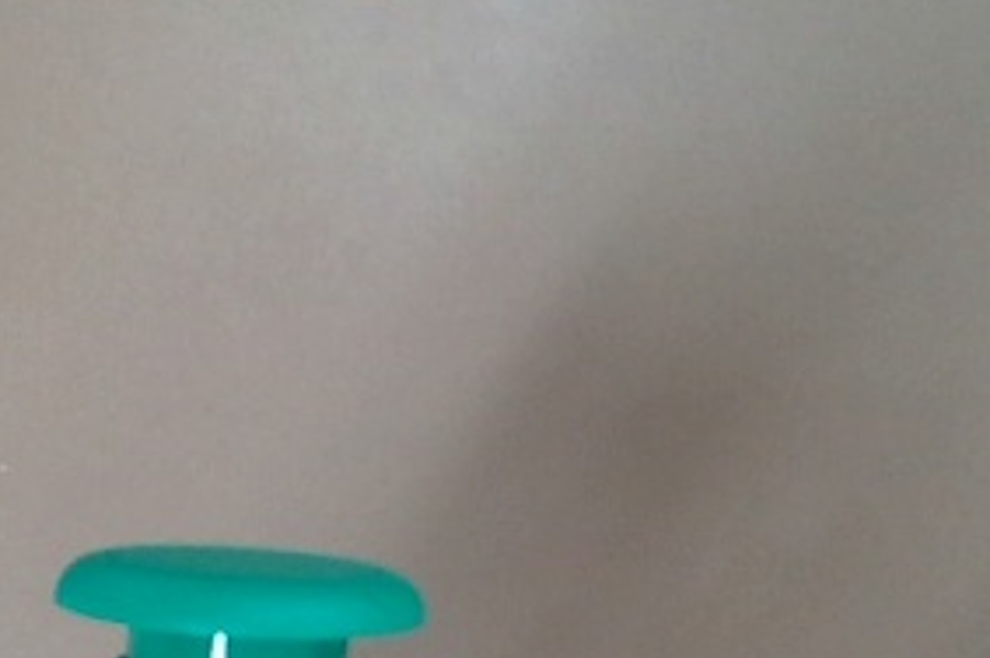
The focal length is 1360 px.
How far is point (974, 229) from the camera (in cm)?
45.2
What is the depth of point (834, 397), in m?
0.476
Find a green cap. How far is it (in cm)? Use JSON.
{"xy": [250, 624], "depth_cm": 13.4}
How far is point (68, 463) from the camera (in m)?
0.528
